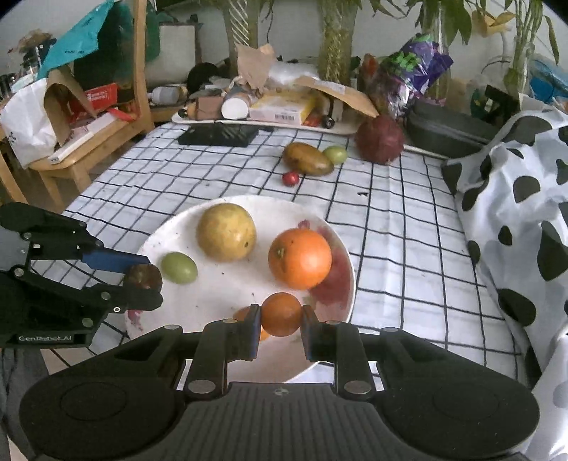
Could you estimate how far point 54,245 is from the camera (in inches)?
5.63

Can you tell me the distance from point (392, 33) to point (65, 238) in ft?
3.688

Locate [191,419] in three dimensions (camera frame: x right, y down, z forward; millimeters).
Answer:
(-18, 35, 43)

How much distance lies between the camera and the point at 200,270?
0.826 feet

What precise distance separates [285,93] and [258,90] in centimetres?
5.9

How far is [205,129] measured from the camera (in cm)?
45.6

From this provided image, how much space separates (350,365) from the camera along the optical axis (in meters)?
0.067

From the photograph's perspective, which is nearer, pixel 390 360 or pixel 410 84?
pixel 390 360

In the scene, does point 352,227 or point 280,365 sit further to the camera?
point 352,227

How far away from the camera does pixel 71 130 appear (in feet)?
2.026

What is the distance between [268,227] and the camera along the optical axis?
277mm

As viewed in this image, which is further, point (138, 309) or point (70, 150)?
point (70, 150)

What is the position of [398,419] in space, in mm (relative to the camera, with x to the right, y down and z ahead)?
(24, 35, 42)

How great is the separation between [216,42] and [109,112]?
56.7cm

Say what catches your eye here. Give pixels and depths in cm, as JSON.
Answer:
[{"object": "checked counter", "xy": [390, 213], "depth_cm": 30.3}, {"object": "tiny red fruit", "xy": [290, 178], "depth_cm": 33.7}, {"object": "small green fruit", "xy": [335, 154], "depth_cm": 36.4}, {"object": "little orange fruit", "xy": [281, 314], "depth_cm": 13.3}, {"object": "big dark red fruit", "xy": [380, 138], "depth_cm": 34.0}, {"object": "large orange", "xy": [300, 258], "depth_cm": 20.0}]

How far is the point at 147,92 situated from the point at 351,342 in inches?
44.99

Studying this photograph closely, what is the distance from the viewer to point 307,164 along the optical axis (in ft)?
1.117

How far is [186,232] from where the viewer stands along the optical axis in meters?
0.268
